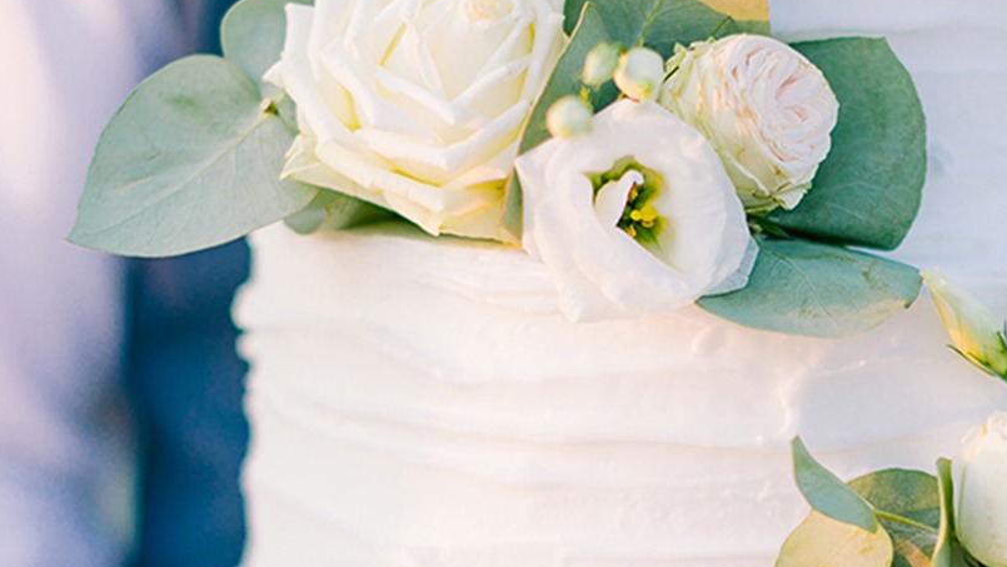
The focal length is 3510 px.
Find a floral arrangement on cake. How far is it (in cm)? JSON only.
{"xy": [547, 122], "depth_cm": 77.3}
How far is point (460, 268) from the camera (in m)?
0.80
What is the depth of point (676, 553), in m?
0.80
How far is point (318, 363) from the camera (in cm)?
84.0
